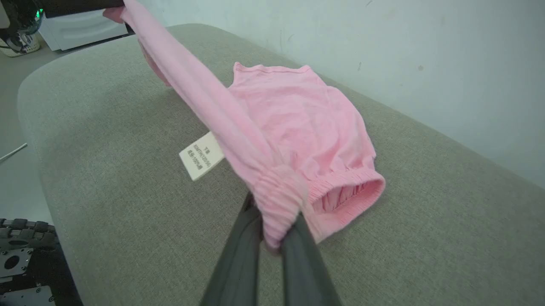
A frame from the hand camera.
> How far into the scene is the spot at pixel 431,54, counting from the camera?
Depth: 39.9 cm.
> I'd like to know how much farther the spot at pixel 430,160 is than the spot at pixel 172,235 from where the camera is.
Roughly 8.8 cm.
> Quick one: depth of the spot at pixel 403,130?
Approximately 33.9 cm.
